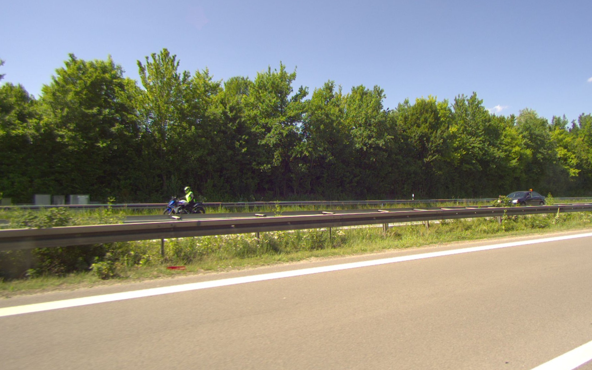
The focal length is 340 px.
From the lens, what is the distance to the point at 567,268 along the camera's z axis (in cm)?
606

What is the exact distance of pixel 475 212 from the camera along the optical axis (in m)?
11.5

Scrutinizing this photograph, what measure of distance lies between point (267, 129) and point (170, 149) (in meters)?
11.5

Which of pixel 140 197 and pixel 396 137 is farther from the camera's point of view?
pixel 396 137

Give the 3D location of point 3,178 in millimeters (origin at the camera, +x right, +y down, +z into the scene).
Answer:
(-19059, -422, 22822)

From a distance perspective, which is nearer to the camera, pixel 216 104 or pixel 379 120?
pixel 216 104

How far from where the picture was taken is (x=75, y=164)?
965 inches

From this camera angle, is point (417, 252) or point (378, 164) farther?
point (378, 164)

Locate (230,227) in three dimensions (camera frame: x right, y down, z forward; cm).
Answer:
(-134, 83, 701)

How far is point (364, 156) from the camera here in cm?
3600

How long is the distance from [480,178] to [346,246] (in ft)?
153

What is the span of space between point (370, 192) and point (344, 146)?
6.34 meters

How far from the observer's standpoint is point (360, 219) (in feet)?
29.2

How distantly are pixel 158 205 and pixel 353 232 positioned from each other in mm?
18376

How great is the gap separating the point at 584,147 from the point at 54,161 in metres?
82.1

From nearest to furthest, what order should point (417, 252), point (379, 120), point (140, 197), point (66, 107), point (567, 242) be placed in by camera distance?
point (417, 252) → point (567, 242) → point (66, 107) → point (140, 197) → point (379, 120)

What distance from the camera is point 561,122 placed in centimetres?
6340

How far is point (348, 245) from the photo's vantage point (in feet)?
26.6

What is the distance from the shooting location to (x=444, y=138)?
40.9 meters

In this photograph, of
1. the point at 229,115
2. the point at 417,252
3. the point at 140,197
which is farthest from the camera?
the point at 229,115

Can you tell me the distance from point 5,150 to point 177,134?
35.2ft

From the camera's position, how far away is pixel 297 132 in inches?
1235

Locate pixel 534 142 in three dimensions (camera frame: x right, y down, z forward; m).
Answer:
(38.05, -6.43, 53.32)
